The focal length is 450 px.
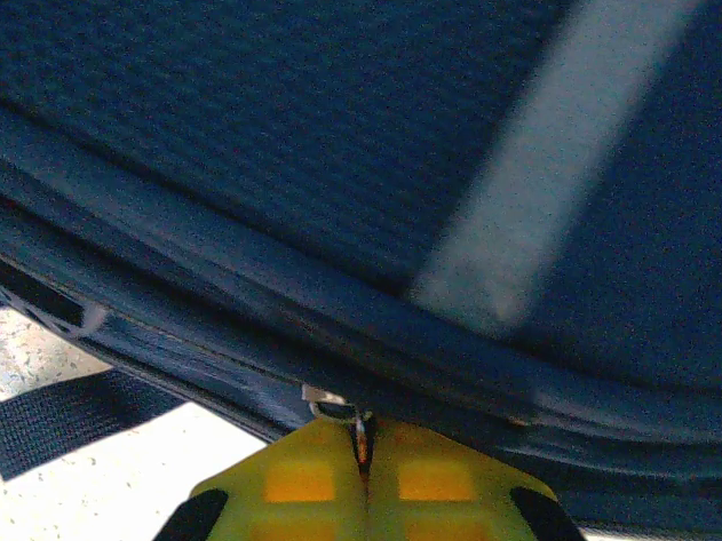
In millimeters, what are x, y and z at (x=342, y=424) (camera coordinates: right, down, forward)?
(-3, 29, 84)

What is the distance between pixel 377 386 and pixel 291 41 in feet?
0.194

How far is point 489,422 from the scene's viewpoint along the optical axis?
79mm

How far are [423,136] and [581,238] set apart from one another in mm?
30

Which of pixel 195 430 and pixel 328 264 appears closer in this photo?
pixel 328 264

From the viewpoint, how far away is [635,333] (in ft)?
0.236

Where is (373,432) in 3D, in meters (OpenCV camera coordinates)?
(0.002, 0.030, 0.082)

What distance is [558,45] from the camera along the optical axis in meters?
0.072

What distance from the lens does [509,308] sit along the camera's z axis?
72mm

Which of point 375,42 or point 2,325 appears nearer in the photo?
point 375,42

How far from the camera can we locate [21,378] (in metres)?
0.177

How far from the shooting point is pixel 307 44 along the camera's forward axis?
2.82 inches

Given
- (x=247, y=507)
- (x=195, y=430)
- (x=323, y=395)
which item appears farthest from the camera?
(x=195, y=430)

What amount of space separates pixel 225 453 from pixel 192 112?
140 mm

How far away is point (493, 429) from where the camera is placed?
3.11 inches

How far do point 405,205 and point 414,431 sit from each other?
0.134 feet

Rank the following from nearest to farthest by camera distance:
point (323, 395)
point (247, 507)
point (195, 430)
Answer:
point (247, 507)
point (323, 395)
point (195, 430)

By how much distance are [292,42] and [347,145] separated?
1.9 centimetres

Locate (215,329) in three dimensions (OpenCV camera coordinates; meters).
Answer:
(-0.025, 0.010, 0.078)

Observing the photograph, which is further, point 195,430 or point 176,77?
point 195,430

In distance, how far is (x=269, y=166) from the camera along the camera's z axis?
0.230ft

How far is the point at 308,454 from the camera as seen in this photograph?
0.240 ft
